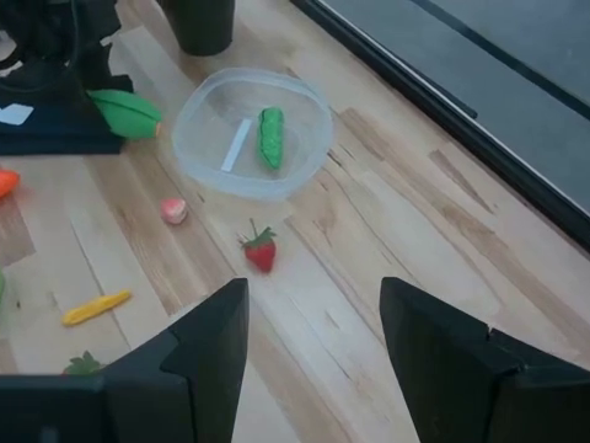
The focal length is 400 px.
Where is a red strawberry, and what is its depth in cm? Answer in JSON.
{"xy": [258, 246], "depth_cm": 40.4}
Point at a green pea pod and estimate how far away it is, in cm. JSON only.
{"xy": [272, 118], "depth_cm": 47.9}
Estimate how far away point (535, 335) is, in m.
0.382
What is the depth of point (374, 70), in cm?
57.0
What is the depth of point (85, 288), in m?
0.408
